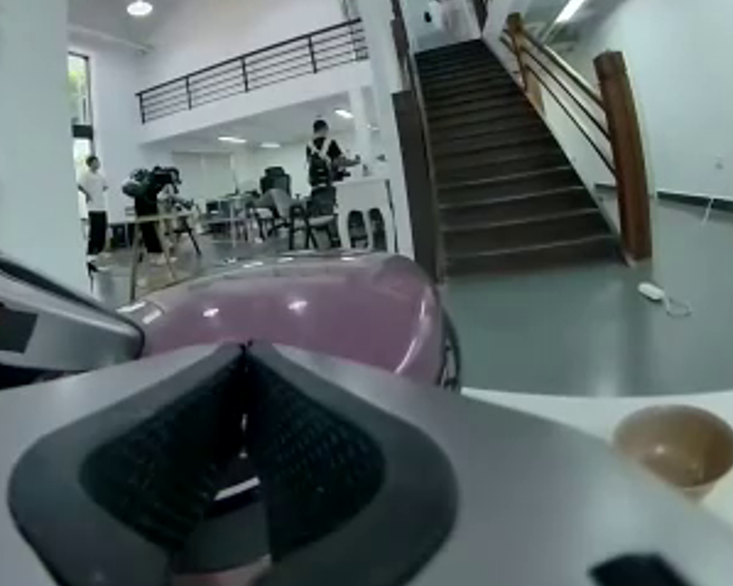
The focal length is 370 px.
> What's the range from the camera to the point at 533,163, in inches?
125.4 in
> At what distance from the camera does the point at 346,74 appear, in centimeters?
574.8 cm
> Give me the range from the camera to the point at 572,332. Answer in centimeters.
178.8 cm
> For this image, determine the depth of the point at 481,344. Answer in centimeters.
183.8 cm
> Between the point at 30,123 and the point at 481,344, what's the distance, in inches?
79.9 in
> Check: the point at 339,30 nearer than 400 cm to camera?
No
